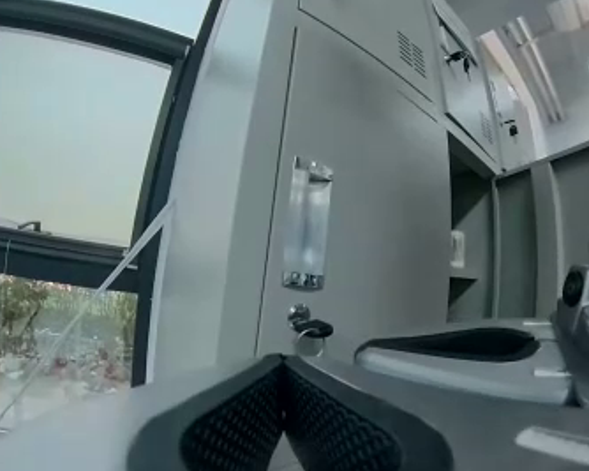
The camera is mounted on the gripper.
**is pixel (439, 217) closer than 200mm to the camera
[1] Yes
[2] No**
[2]

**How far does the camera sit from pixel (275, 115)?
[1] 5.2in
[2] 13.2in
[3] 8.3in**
[3]

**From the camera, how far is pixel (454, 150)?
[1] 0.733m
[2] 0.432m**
[2]

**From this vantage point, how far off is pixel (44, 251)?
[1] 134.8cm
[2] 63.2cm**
[2]

